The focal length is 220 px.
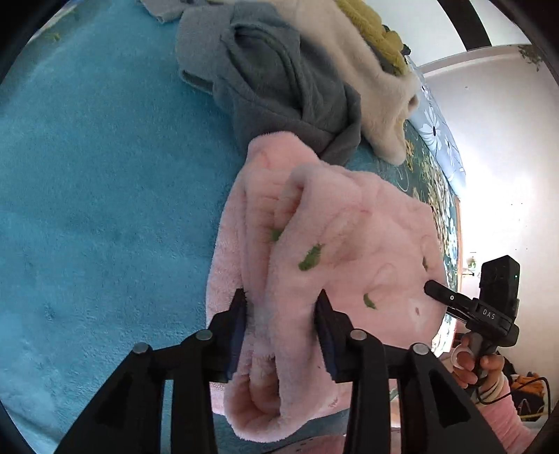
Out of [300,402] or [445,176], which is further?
[445,176]

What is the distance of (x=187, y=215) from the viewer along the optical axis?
0.482 ft

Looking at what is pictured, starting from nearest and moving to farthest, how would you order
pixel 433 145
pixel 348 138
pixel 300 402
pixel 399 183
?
pixel 300 402 < pixel 348 138 < pixel 399 183 < pixel 433 145

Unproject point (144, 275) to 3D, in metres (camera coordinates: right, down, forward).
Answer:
(-0.093, 0.026, 0.126)

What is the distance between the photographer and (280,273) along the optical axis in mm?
103

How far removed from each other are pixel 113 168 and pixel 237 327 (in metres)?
0.139

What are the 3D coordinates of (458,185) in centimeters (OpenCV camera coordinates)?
(84.8, -24.4, 72.2)

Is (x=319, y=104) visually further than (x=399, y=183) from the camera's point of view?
No

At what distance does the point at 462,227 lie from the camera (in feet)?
2.671

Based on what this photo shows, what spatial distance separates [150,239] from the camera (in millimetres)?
131

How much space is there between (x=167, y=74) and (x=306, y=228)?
0.189 meters

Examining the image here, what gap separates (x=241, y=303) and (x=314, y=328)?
0.129 feet

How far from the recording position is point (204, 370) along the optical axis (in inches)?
2.41

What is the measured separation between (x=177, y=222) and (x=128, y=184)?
4.8 cm

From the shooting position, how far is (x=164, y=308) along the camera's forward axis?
0.430 ft

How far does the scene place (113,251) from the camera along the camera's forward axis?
11.5cm

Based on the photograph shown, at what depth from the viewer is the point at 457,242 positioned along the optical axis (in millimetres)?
721

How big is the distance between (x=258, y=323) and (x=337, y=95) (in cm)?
18.8

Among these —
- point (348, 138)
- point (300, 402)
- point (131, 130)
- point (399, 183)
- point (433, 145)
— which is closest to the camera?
point (300, 402)

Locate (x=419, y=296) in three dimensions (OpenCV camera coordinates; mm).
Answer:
(153, 64, 191)

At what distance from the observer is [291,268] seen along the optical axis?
10.4cm

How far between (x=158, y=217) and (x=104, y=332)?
96mm

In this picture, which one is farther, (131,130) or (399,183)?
(399,183)
